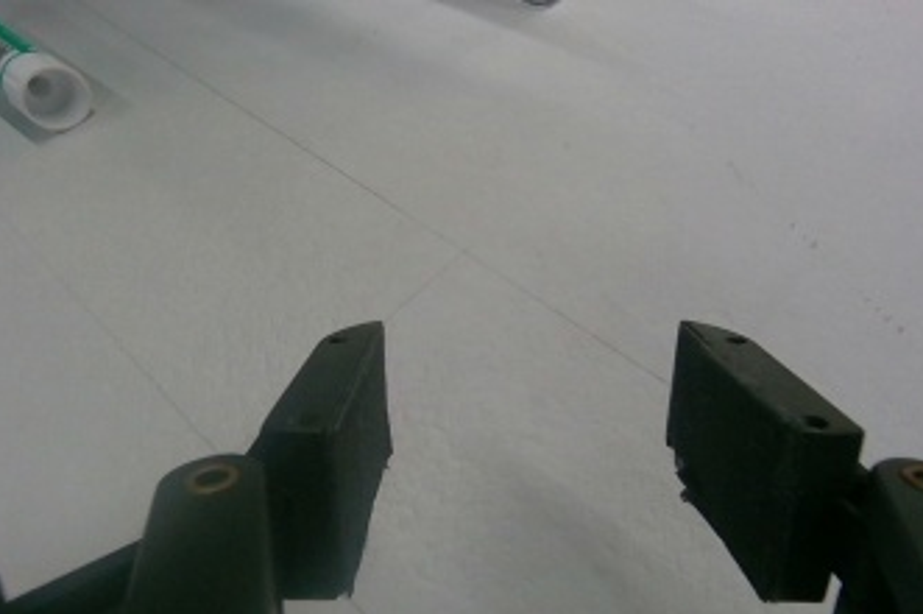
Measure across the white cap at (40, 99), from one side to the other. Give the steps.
Real span ≈ 2.5 cm
Edge pixels: (28, 118), (64, 64)
Span in the image = √((64 − 28)² + (118 − 64)²) = 65 px
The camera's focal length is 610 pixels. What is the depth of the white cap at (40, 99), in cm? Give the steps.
Distance = focal length × real span ÷ span in the image = 610 × 2.5 ÷ 65 = 23.5 cm
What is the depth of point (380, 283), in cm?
18.8
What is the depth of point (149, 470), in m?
0.158
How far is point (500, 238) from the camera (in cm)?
19.5
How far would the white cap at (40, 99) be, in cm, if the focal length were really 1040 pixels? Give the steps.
Distance = focal length × real span ÷ span in the image = 1040 × 2.5 ÷ 65 = 40.0 cm
